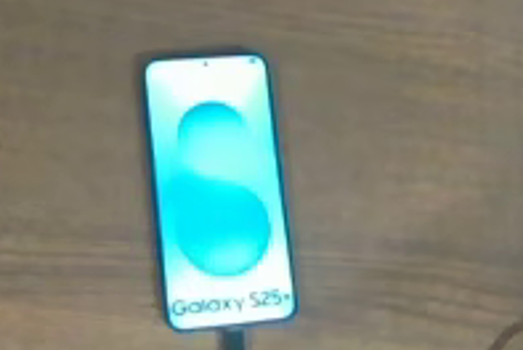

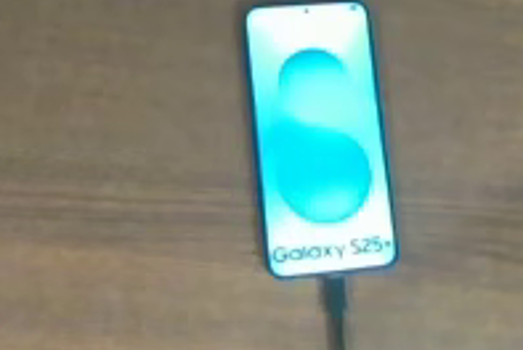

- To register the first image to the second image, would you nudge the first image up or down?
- Up.
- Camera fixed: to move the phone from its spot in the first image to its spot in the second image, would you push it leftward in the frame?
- No.
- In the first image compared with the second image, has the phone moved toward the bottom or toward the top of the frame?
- Toward the bottom.
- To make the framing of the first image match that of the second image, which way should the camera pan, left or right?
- Left.
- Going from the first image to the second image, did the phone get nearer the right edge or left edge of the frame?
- Right edge.
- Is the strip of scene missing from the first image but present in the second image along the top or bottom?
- Bottom.
